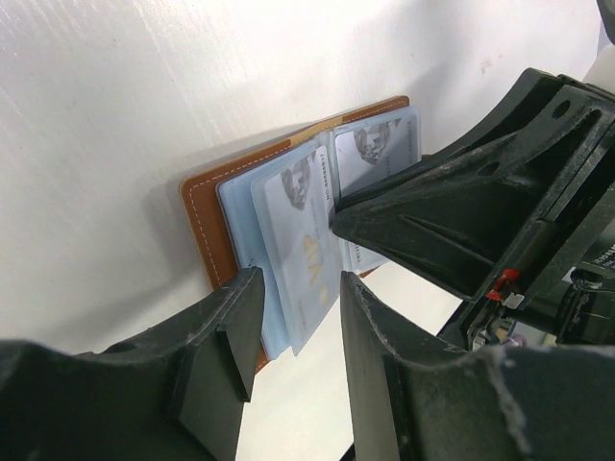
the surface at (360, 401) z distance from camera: 3.3 inches.
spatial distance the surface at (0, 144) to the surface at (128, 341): 3.2 inches.
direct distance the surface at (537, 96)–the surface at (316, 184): 4.3 inches.
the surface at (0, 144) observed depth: 4.4 inches.
